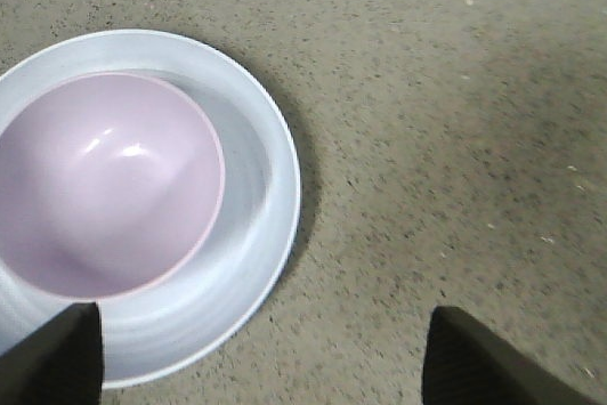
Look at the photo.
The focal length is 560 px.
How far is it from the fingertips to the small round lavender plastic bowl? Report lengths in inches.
9.9 in
